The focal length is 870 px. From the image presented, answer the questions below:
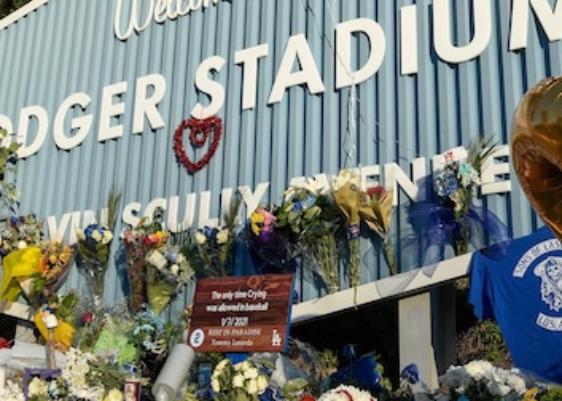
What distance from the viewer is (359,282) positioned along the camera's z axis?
699cm

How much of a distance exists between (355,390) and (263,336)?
2.11 ft

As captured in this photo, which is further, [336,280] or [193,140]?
[193,140]

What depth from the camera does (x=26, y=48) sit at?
1123 centimetres

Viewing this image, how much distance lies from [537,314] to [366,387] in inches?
51.3

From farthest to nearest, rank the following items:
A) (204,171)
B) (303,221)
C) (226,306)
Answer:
1. (204,171)
2. (303,221)
3. (226,306)

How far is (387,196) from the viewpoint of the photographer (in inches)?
269

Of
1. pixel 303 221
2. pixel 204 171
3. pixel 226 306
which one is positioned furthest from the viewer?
pixel 204 171

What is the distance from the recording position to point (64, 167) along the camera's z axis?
33.3 feet

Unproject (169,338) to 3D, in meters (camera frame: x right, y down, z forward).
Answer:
(-0.83, 1.03, 6.61)

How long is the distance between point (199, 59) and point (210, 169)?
129 centimetres

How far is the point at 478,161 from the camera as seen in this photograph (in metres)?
6.44

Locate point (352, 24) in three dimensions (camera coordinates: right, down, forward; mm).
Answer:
(636, -1563, 7592)

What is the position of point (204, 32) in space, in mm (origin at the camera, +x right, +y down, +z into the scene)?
(-803, -1767, 9067)

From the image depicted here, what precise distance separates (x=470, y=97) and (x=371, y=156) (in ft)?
3.21

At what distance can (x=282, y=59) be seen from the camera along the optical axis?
815 cm

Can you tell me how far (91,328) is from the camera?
7.23m

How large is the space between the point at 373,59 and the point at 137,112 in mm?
3102

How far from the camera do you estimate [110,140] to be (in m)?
9.66

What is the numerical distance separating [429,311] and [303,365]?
3.43 ft

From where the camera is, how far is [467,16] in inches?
271

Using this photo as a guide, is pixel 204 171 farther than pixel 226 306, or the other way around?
pixel 204 171
